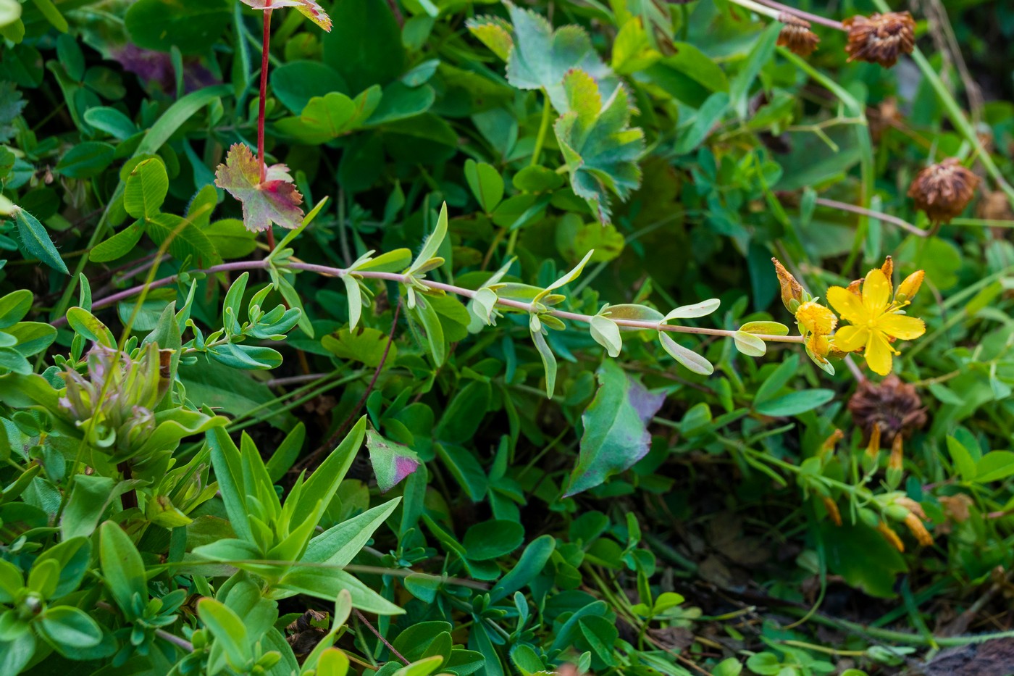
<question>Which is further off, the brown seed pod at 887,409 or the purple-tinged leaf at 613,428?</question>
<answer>the brown seed pod</answer>
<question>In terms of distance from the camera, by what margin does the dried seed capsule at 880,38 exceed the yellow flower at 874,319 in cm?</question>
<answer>6.5 cm</answer>
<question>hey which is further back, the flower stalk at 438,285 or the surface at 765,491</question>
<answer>the surface at 765,491</answer>
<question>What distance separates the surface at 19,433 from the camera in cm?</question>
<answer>19.7 cm</answer>
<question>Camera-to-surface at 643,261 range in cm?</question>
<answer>29.9 cm</answer>
